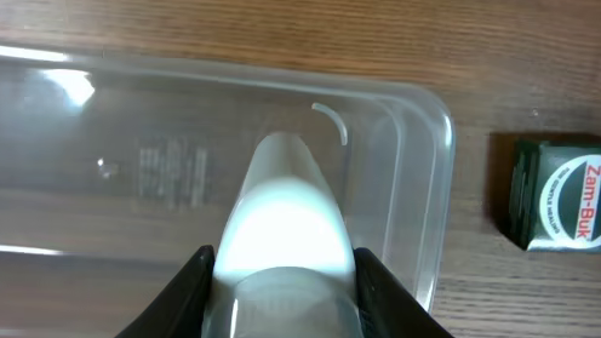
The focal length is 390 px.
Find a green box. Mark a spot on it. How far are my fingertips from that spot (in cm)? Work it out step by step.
Where the fingertips would meet: at (291, 264), depth ~ 9.5 cm
Green box: at (577, 179), depth ~ 21.9 cm
Forward = object depth - fingertip depth = 21.9 - 9.5 = 12.4 cm
Right of the fingertips ~ 16.1 cm
Down from the fingertips ~ -0.1 cm
Distance = sqrt(forward**2 + right**2 + down**2) = sqrt(12.4**2 + 16.1**2 + (-0.1)**2) = 20.3 cm
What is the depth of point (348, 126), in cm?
23.6
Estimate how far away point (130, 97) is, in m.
0.229
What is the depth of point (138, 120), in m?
0.231
